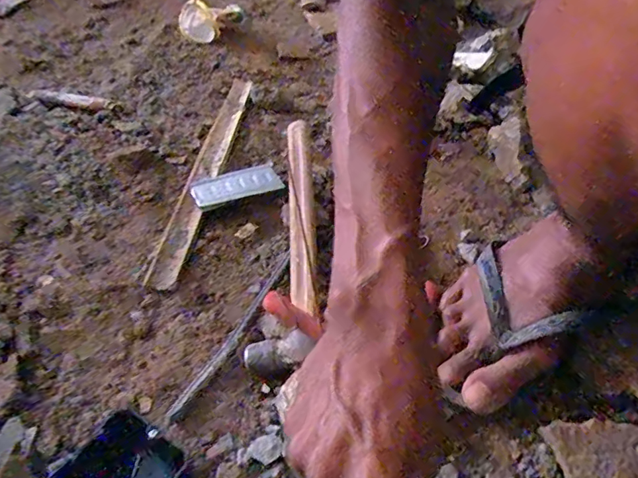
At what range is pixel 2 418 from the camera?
1.190ft

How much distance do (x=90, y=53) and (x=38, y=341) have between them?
47.2 centimetres

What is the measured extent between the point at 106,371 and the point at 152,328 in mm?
51

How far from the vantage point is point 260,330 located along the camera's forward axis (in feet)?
1.387

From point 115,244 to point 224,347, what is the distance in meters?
0.173

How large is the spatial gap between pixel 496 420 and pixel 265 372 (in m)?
0.185

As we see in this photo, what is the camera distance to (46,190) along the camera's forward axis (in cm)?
52.6

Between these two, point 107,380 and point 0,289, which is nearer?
point 107,380

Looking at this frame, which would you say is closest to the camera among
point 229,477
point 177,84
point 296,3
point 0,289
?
point 229,477

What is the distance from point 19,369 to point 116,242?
150 mm

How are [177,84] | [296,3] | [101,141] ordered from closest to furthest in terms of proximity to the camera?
1. [101,141]
2. [177,84]
3. [296,3]

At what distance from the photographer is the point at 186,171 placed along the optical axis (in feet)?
1.859

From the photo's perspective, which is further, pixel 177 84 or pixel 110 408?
pixel 177 84

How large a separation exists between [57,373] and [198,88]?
440mm

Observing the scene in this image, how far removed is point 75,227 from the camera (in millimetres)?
502

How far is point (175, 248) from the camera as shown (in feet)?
1.591

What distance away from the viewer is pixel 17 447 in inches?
13.70

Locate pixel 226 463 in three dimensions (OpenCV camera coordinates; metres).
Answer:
(-0.068, 0.165, 0.356)

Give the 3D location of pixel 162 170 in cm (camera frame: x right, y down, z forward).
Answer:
(-18.1, -8.0, 56.3)

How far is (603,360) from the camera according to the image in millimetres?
404

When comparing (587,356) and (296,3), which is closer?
(587,356)

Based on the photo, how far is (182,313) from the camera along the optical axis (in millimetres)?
442

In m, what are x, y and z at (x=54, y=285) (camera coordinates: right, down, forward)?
(-0.247, 0.044, 0.452)
